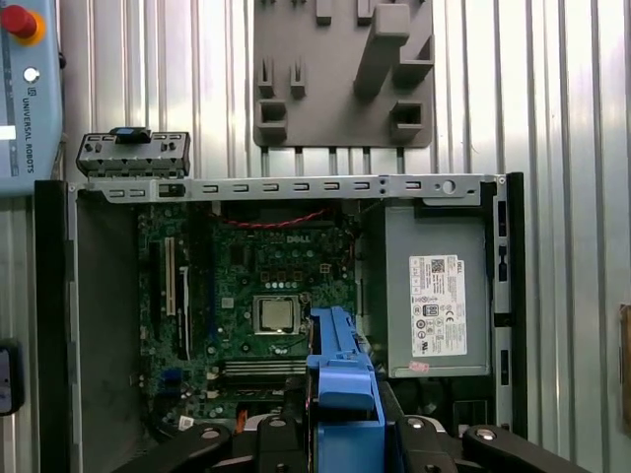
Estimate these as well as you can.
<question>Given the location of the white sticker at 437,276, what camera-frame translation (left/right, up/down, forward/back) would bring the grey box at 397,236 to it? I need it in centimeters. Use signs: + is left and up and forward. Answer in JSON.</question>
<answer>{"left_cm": -3.0, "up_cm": -3.1, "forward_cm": 0.0}</answer>
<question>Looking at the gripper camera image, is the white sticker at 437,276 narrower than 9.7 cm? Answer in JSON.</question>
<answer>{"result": true}</answer>
